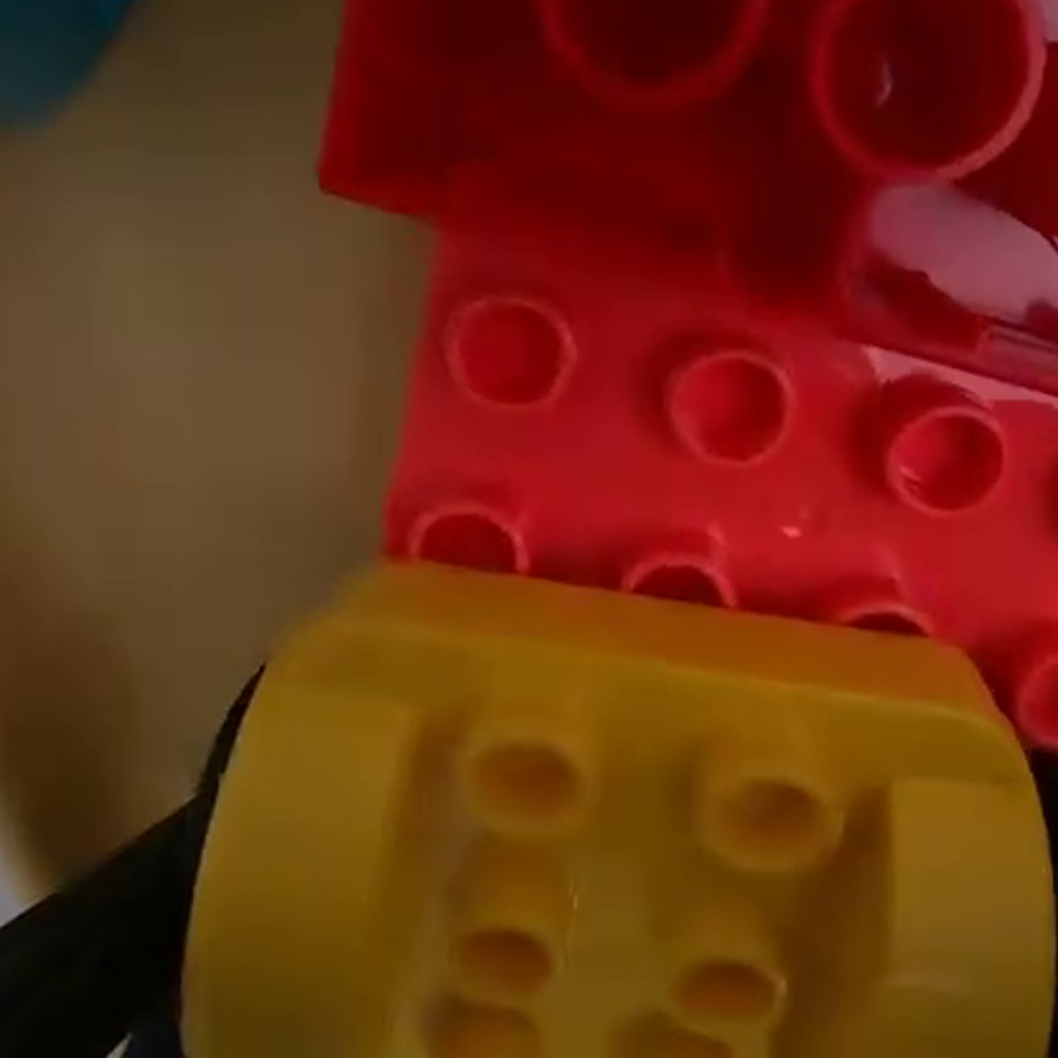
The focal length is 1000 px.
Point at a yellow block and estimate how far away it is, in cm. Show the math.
Location: (629, 665)
Endpoints: (214, 811), (1038, 811)
Size in pixels = 1038 - 214 = 824 px
Actual size ≈ 5.2 cm
Distance = focal length · actual size / size in pixels = 1000 · 5.2 / 824 = 6.3 cm
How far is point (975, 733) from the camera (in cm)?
6.7
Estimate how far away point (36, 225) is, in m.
0.087
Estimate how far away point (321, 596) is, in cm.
9.8
